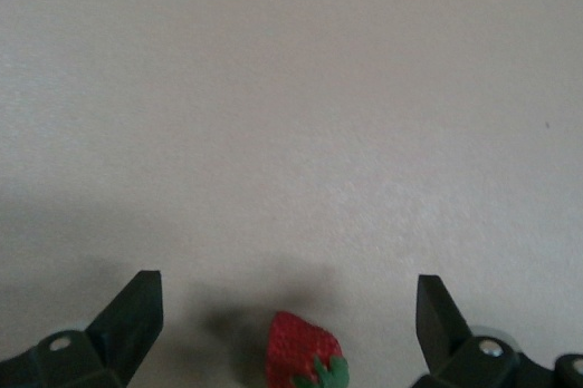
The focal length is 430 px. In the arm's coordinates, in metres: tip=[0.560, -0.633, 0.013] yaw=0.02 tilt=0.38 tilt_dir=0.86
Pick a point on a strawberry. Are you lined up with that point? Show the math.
Strawberry: pixel (307, 367)
Going straight down, the gripper lands at: (282, 292)
Offset right in the picture ≈ 0.005 m
Offset up in the picture ≈ -0.022 m
Picture right, in the arm's axes = (cos(yaw), sin(yaw)) = (cos(0.02), sin(0.02)) = (1.000, 0.020)
Picture up, in the arm's axes = (-sin(yaw), cos(yaw)) = (-0.020, 1.000)
Move = offset right × picture right + offset up × picture up = 0.005 × (1.000, 0.020) + (-0.022) × (-0.020, 1.000) = (0.005, -0.022) m
New position = tip + move = (0.560, -0.633) + (0.005, -0.022) = (0.565, -0.655) m
Distance to move = √(0.005² + (-0.022)²) = 0.023 m
Lined up (within 0.02 m)? 0.023 ≥ 0.02, so no
